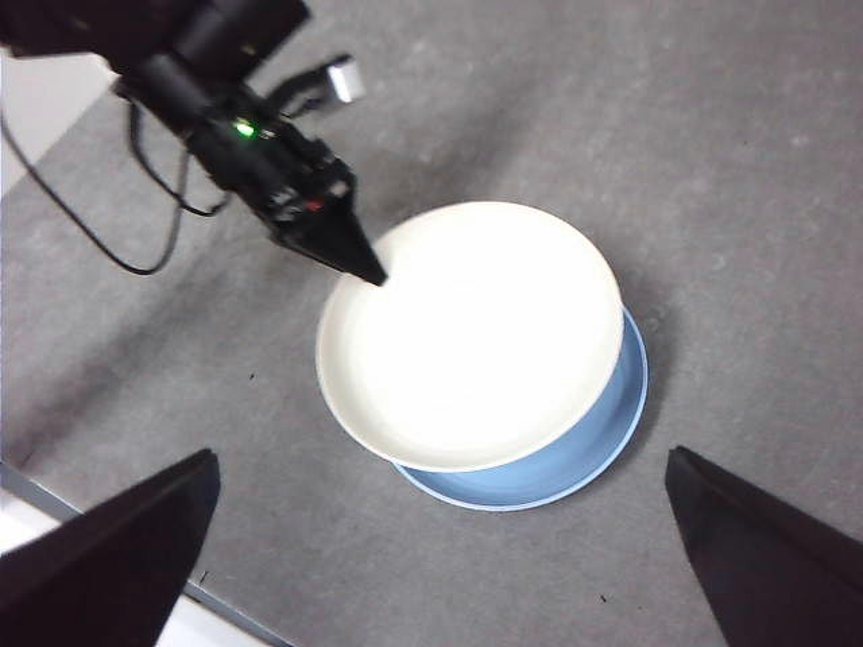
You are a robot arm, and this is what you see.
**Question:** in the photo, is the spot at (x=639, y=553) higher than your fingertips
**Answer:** No.

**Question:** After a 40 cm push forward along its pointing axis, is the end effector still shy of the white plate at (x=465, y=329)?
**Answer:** No.

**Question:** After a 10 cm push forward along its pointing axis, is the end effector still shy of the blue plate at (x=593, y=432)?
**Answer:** Yes.

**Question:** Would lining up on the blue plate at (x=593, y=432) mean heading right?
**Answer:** Yes.

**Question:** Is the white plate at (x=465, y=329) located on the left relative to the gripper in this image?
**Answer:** No.

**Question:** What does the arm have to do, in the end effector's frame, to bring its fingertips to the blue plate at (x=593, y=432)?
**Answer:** Right 10.1 cm, down 14.5 cm, forward 25.0 cm.

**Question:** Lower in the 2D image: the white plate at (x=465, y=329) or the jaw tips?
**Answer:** The jaw tips.

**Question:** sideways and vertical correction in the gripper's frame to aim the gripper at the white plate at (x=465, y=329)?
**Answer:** Right 1.6 cm, down 8.5 cm.

